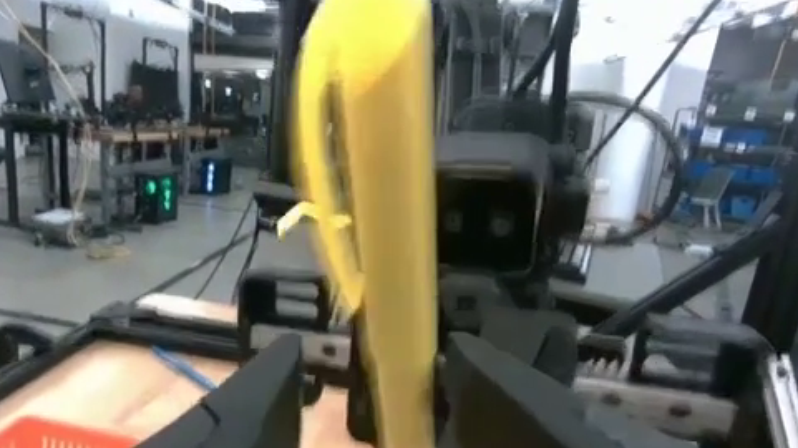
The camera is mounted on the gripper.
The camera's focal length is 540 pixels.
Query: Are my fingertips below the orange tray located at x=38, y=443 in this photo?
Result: no
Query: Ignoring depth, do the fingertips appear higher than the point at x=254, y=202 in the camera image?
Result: no
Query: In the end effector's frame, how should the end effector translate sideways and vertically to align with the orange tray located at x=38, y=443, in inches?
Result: 8.8 in left, 7.8 in down
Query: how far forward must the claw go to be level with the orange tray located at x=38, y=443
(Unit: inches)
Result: approx. 8.8 in
